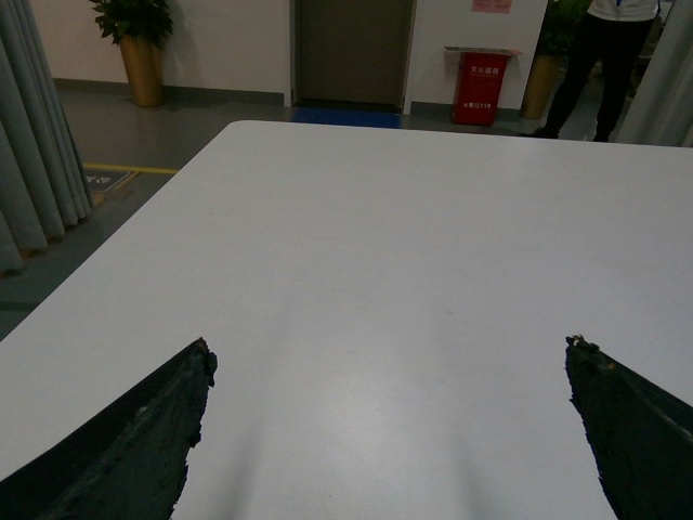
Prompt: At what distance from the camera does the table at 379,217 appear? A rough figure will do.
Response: 416 millimetres

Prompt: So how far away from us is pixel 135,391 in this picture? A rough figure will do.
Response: 79 millimetres

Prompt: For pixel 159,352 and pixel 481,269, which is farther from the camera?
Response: pixel 481,269

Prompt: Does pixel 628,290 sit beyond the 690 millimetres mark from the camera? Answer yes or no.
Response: no

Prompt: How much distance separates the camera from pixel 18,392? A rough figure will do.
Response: 222 millimetres

